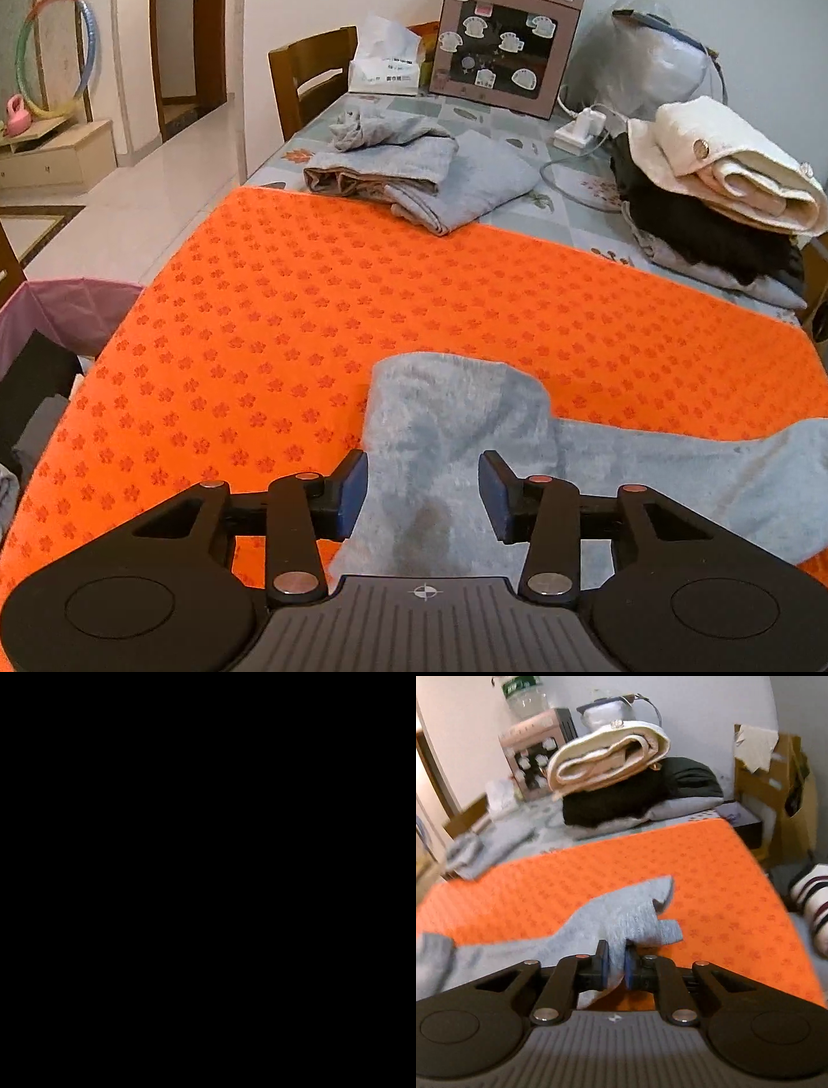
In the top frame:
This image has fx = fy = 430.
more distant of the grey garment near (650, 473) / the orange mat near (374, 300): the orange mat
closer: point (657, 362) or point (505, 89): point (657, 362)
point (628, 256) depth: 19 inches
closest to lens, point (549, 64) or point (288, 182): point (288, 182)
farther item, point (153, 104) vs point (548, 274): point (153, 104)
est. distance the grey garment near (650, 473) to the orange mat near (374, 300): 10 inches
